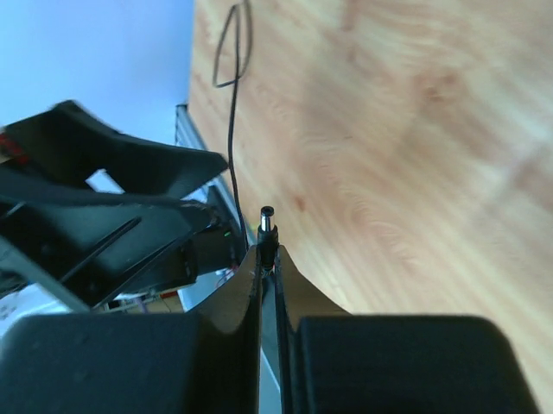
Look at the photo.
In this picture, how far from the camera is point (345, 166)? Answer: 0.258 metres.
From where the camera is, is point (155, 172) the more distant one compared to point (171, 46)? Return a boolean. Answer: False
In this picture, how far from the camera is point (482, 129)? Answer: 0.163 metres.
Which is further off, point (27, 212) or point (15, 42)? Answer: Point (15, 42).
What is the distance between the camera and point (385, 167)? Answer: 0.222 metres.
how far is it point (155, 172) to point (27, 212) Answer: 0.092 metres.
